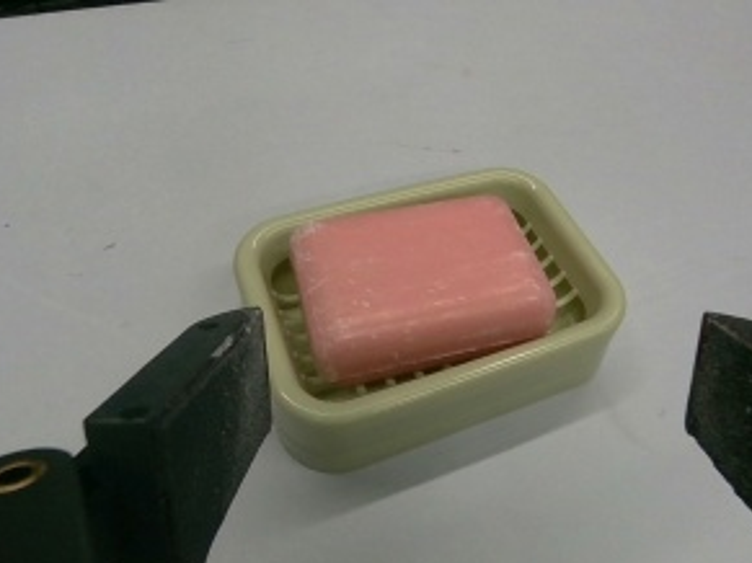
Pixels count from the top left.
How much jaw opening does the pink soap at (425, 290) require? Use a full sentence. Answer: The width across the pink soap at (425, 290) works out to 53 millimetres.
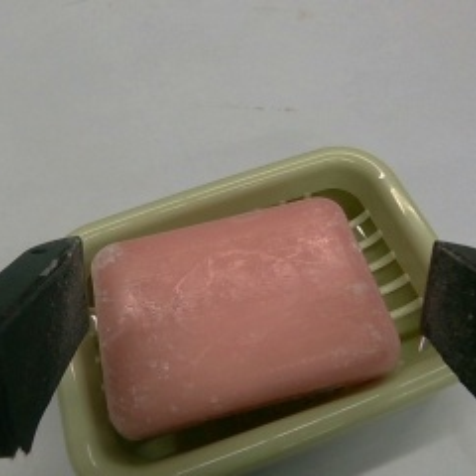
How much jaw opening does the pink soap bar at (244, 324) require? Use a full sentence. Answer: The width across the pink soap bar at (244, 324) works out to 51 millimetres.
